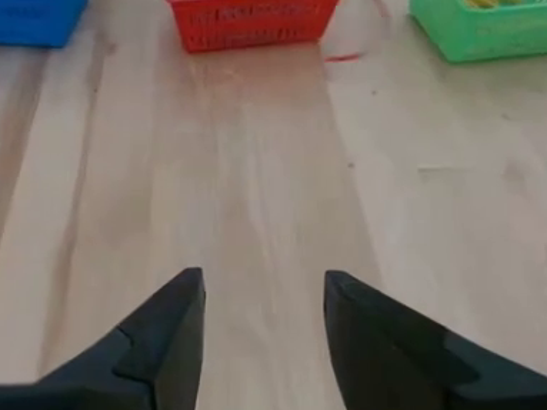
[request] Where along the depth axis is the spot at x=116, y=80, counting from the camera (m)? No need to be exact. Return JSON.
[reply] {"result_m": 0.37}
[request] Between the spot at x=7, y=309 and the spot at x=479, y=173, how far is it (m)? No need to be exact. Return JSON.
[reply] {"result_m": 0.32}
[request] Determine whether the spot at x=296, y=17 or the spot at x=89, y=363 is closer to the camera. Return JSON.
[reply] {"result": "spot at x=89, y=363"}
